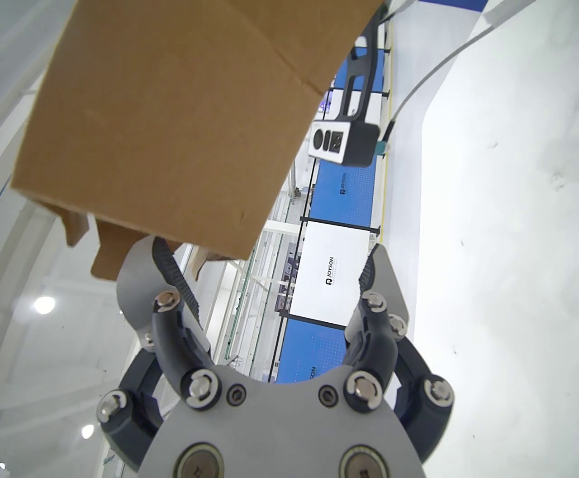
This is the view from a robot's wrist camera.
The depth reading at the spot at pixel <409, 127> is 247.4 cm.
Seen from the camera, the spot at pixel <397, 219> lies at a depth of 237.5 cm.
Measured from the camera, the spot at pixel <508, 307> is 24.5 cm away.
